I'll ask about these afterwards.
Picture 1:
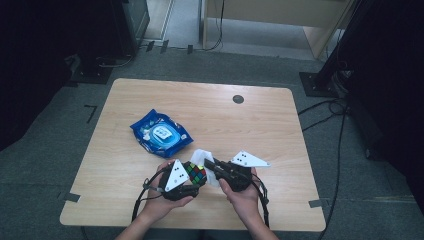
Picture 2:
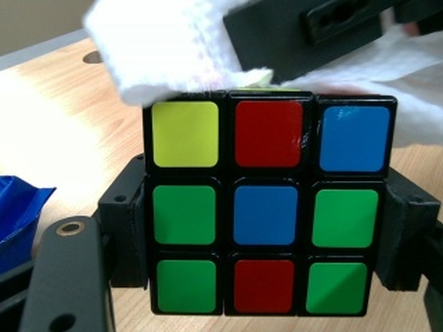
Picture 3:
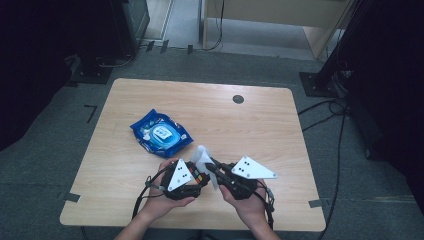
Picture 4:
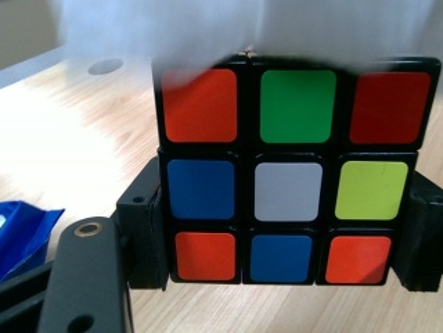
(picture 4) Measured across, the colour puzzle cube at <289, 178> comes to 6.1 centimeters.
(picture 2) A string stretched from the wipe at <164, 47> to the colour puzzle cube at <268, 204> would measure 5.4 centimeters.
